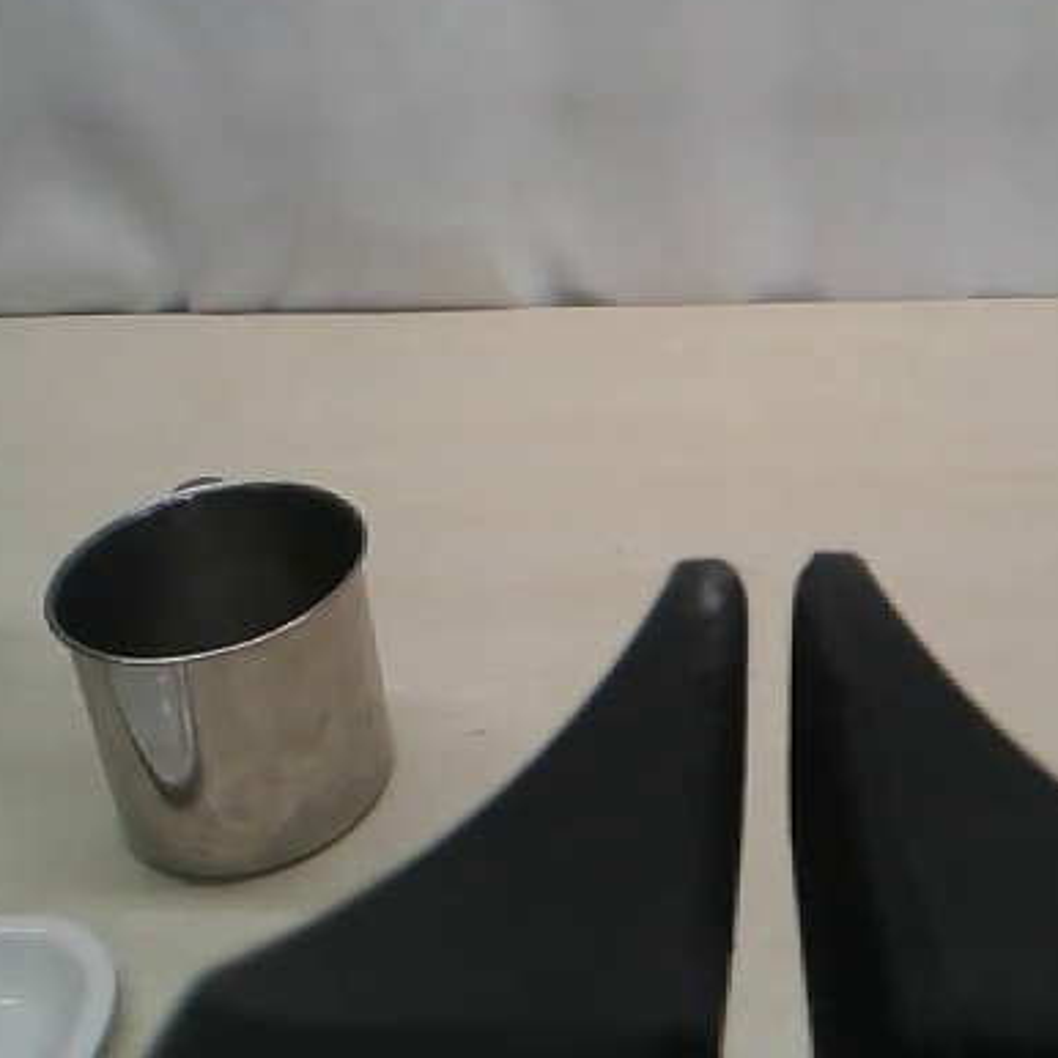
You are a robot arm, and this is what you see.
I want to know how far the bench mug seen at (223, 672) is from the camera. 34.3 cm
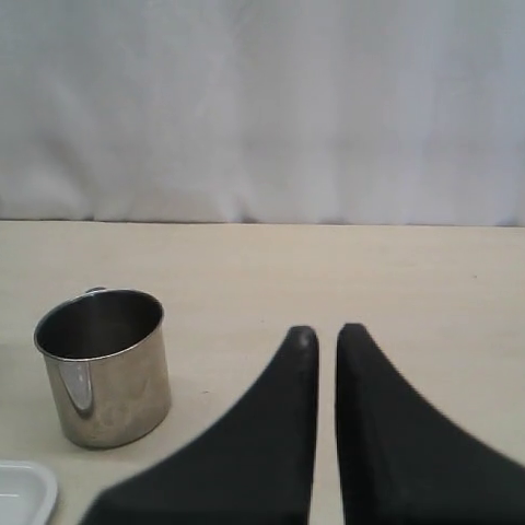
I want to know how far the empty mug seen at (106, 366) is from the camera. 35.0 cm
